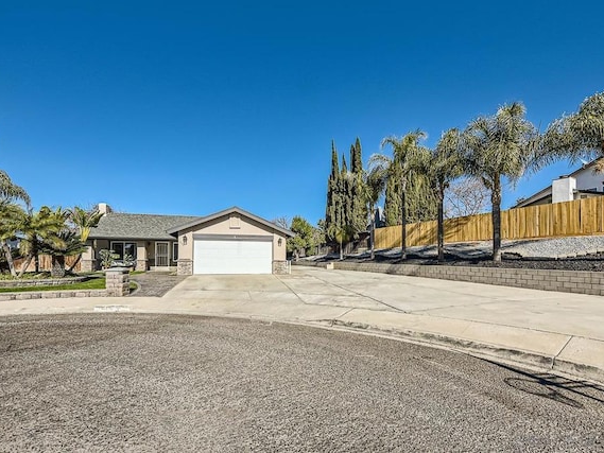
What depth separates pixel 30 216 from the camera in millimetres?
14231

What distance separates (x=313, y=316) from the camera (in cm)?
853

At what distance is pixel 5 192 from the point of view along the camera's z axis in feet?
60.4

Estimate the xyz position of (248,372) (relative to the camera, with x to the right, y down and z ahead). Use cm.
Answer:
(-68, 190, 467)

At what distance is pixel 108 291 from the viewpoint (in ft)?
38.5

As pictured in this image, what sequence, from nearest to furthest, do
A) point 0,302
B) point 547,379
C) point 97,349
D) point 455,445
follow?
point 455,445
point 547,379
point 97,349
point 0,302

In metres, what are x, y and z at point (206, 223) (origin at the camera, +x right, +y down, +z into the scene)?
(-5.81, -0.19, 22.10)

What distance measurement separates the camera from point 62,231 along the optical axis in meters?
16.2

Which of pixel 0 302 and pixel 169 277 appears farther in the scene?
pixel 169 277

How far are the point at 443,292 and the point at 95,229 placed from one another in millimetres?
21725

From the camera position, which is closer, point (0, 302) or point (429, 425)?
point (429, 425)

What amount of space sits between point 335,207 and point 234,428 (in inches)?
1423

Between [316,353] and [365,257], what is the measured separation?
2218cm

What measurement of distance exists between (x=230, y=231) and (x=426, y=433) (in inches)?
795

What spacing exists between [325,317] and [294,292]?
4560mm

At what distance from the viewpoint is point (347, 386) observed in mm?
4194

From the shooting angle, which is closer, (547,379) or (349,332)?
(547,379)

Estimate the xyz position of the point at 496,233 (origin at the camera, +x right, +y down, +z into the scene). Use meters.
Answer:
(8.37, 0.32, 15.25)

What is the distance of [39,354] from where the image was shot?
18.1 feet

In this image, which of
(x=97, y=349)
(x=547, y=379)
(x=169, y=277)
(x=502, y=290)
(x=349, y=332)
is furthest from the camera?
(x=169, y=277)

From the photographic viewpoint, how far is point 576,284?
11.7m

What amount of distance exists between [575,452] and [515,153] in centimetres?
1361

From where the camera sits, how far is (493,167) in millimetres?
14436
